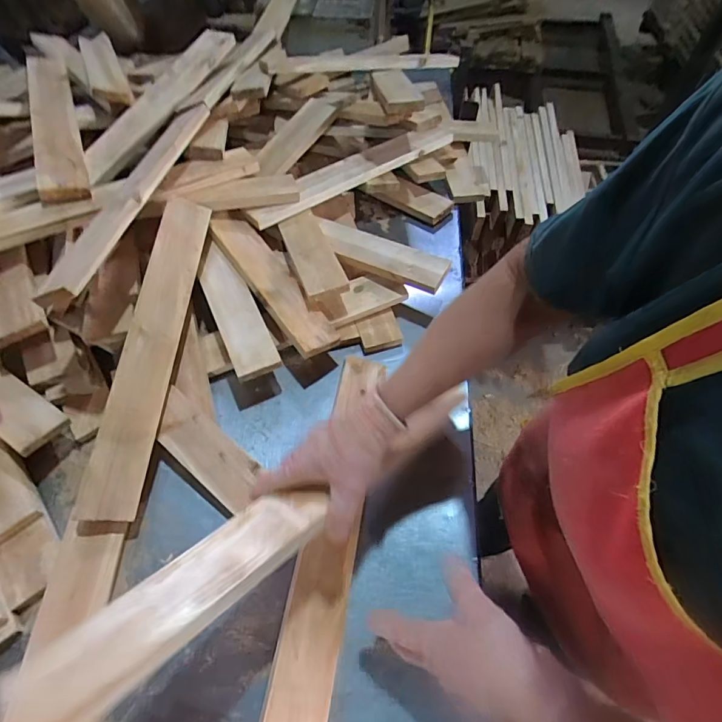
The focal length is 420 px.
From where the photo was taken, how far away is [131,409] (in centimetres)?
58.8

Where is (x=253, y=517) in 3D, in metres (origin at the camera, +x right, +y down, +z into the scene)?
(-0.107, 0.155, 0.420)

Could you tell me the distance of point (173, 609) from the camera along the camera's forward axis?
1.115ft

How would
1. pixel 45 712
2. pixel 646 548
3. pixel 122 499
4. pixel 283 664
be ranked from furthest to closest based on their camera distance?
1. pixel 122 499
2. pixel 283 664
3. pixel 45 712
4. pixel 646 548

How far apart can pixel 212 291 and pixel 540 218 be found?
2.819 feet

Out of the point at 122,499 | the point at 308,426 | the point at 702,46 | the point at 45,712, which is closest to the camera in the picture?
the point at 45,712

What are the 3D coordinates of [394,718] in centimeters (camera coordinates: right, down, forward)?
(3.7, 39.4, 46.7)

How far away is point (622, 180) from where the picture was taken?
0.275 meters

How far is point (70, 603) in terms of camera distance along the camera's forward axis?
523 mm

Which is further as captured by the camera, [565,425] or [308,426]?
[308,426]

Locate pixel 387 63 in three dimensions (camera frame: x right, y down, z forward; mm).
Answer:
(67, -757, 1077)

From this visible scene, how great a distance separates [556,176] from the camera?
1336mm

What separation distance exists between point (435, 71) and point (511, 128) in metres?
0.290

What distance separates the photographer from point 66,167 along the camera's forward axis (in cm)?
68.7

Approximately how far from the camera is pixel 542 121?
1323 millimetres

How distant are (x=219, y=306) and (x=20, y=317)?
10.66 inches

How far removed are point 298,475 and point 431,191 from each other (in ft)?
2.444

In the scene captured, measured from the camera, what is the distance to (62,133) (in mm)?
761

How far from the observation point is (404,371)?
1.466ft

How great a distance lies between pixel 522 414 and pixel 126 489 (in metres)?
1.283

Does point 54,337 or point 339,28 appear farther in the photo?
point 339,28

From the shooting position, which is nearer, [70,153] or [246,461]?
[246,461]

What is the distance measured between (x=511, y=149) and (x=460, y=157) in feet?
1.082
